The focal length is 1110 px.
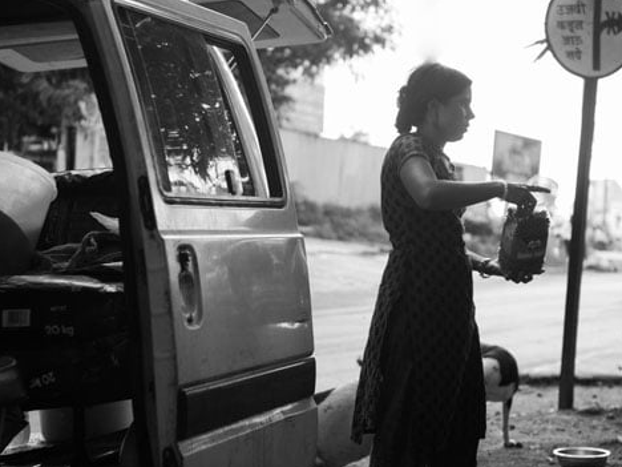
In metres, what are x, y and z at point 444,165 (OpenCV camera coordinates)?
(0.54, -0.28, 4.53)

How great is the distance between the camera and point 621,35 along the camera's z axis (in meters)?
7.81

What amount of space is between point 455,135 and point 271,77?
10.5 meters

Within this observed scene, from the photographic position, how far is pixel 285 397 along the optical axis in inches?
152

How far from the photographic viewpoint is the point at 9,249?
4.05 meters

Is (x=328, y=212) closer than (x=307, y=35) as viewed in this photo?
No

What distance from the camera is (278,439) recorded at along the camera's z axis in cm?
380

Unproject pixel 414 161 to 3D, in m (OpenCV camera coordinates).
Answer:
(0.40, -0.28, 4.35)

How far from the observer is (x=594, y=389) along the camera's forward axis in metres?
9.83

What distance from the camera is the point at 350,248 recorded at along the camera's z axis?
83.2ft

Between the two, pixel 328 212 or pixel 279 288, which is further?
pixel 328 212

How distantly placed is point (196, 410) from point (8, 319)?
728mm

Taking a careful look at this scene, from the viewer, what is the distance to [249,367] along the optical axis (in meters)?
3.61

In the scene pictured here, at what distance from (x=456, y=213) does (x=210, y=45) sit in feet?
4.13

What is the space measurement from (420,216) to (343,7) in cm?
1254

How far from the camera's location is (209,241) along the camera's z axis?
3.41 m

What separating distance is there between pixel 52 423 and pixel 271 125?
148cm

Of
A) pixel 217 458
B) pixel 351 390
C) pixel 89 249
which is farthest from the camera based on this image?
pixel 351 390

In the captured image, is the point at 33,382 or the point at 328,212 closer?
the point at 33,382

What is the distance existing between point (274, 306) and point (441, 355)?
914 mm

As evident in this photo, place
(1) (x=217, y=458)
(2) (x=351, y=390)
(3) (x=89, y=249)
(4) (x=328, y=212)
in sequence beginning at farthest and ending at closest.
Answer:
(4) (x=328, y=212)
(2) (x=351, y=390)
(3) (x=89, y=249)
(1) (x=217, y=458)

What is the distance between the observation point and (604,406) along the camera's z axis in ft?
28.7

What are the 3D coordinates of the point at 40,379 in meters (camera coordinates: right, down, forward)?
(-0.87, 0.47, 3.56)
